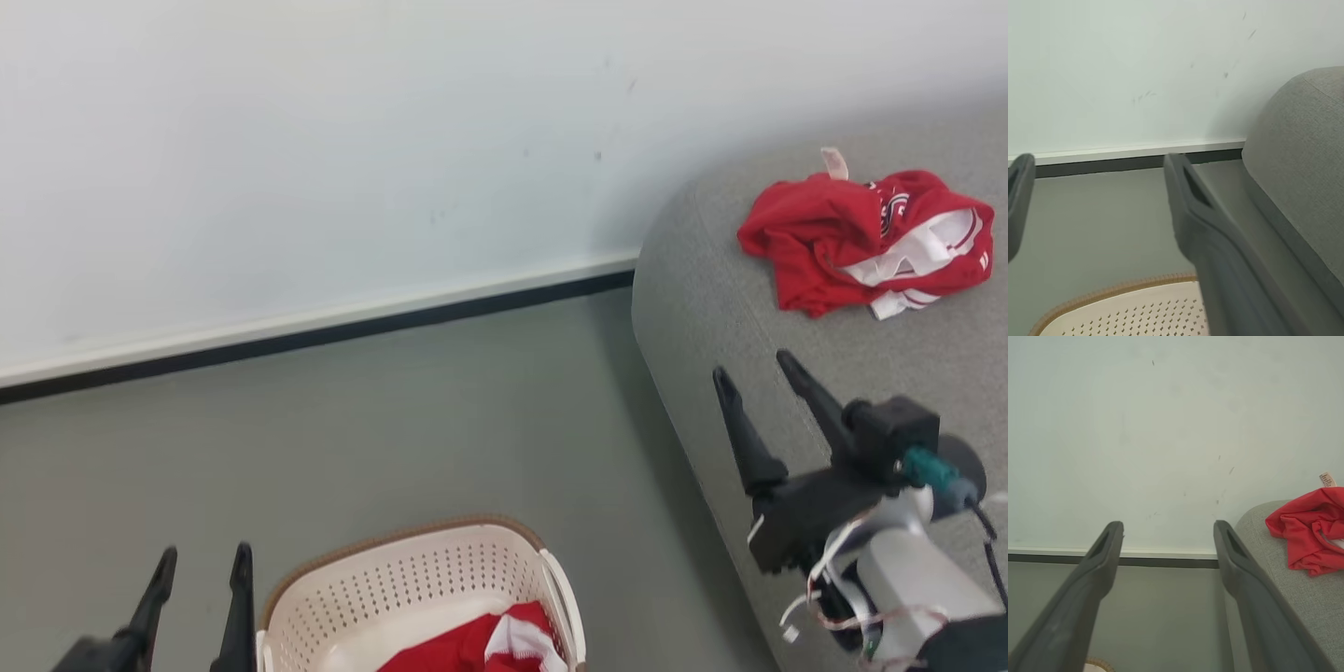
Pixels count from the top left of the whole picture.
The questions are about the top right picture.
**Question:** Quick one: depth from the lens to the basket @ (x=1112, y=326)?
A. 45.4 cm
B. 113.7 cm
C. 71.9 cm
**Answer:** A

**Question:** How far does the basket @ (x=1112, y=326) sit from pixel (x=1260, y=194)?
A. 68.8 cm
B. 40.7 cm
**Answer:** B

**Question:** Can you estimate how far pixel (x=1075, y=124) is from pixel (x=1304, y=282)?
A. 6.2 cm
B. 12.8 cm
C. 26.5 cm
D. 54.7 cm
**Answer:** D

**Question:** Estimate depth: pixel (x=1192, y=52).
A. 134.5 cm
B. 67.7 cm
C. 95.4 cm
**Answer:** B

